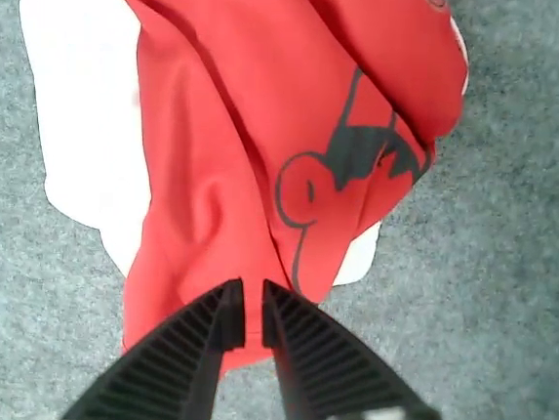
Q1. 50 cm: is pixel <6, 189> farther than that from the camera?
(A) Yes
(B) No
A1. (B) No

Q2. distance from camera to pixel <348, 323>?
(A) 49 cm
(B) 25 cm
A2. (B) 25 cm

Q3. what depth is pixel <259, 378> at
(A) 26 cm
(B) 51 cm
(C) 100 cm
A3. (A) 26 cm

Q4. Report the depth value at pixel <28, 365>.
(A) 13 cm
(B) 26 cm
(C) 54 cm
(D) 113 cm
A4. (B) 26 cm

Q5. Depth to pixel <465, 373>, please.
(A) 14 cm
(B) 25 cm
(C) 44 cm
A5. (B) 25 cm

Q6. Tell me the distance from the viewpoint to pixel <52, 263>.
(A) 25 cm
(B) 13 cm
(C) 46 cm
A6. (A) 25 cm

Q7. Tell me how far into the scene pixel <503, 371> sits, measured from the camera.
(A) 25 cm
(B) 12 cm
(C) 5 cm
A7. (A) 25 cm

